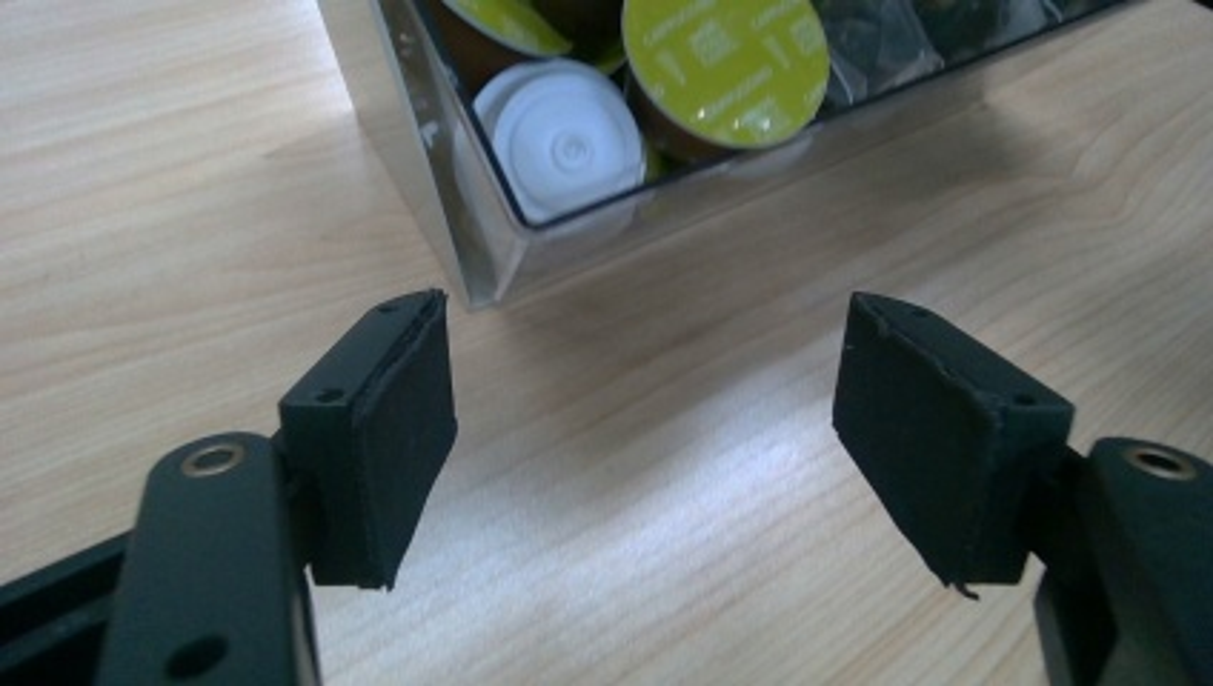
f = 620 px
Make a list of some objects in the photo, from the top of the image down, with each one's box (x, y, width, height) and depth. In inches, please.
1. clear plastic box: [318, 0, 806, 309], 6.3 in
2. clear plastic packet: [815, 0, 129, 109], 7.9 in
3. green lidded coffee capsule: [624, 0, 206, 160], 5.6 in

